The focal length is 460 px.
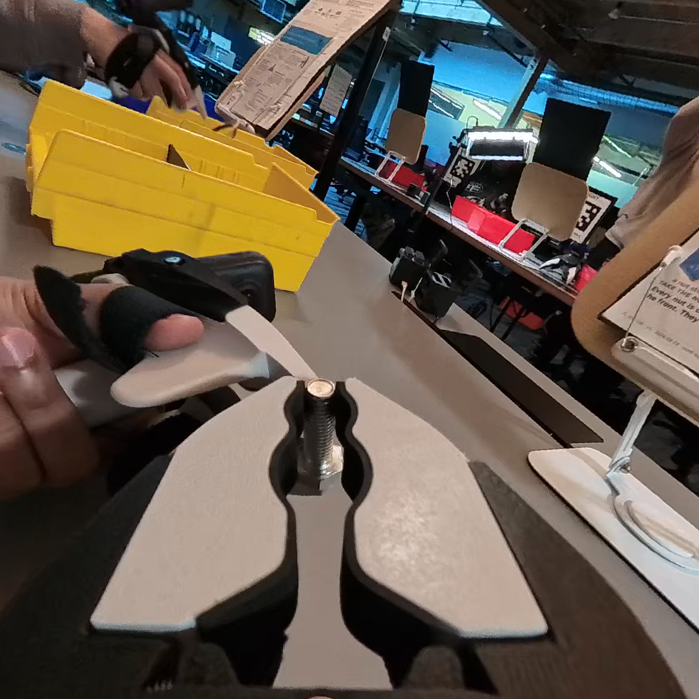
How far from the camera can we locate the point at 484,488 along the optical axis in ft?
0.290

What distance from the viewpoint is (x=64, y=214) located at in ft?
1.351

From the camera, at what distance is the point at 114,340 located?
0.525 ft

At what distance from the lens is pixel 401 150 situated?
2870mm

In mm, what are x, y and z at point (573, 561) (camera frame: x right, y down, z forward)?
(36, 35, 73)

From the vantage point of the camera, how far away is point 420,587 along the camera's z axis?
0.067m

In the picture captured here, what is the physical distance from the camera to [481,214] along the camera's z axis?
2399mm

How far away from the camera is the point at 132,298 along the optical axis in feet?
0.542

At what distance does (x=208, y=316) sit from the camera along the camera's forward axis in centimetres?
17.1

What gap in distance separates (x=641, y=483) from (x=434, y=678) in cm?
56.9

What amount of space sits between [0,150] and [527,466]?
29.11 inches

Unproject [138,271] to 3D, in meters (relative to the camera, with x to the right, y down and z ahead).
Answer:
(-0.085, -0.030, 0.185)

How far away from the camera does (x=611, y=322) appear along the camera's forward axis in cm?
40.0

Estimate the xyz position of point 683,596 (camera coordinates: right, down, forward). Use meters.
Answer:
(0.263, 0.197, 0.356)

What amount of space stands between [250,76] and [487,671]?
153.5 centimetres
